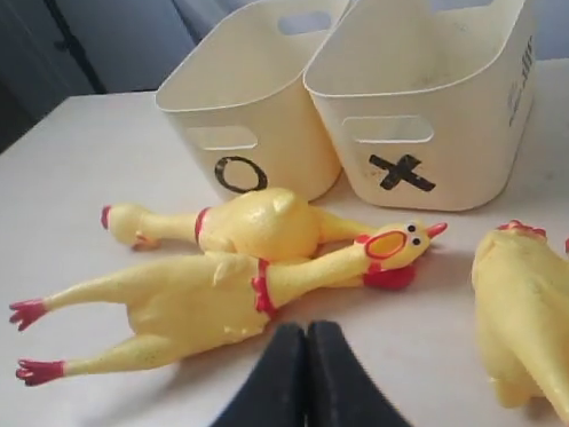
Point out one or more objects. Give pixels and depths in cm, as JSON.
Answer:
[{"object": "long chicken", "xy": [187, 299], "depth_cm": 47.4}]

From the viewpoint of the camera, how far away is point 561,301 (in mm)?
339

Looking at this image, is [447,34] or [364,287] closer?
[364,287]

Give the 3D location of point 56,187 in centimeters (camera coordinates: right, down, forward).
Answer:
(-33.8, -3.9, 85.8)

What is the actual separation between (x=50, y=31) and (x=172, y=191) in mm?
1140

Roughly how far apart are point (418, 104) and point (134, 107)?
0.67 m

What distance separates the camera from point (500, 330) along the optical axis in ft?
1.08

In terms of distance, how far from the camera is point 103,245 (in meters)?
0.70

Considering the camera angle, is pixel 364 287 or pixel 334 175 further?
pixel 334 175

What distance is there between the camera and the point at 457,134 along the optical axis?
455mm

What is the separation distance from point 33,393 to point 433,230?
0.40 metres

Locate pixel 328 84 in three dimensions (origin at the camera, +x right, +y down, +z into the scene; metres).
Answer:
(0.042, -0.125, 0.545)

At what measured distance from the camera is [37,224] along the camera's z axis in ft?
2.60

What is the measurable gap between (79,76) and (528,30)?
1.48m

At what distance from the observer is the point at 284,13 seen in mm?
714

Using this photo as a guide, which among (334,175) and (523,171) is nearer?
(523,171)

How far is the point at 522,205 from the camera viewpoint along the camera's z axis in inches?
19.85

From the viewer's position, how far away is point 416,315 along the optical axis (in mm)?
460
